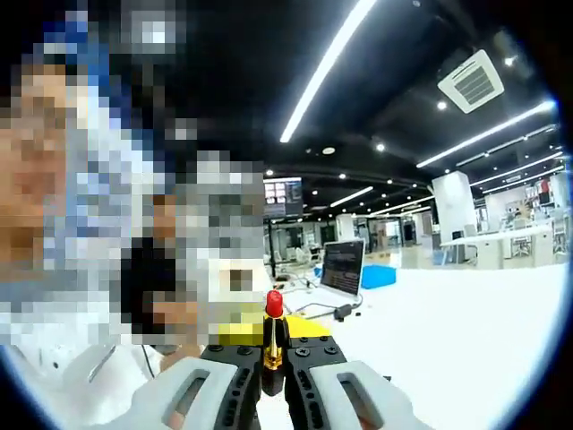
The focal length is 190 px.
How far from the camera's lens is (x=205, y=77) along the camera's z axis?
1.59 meters
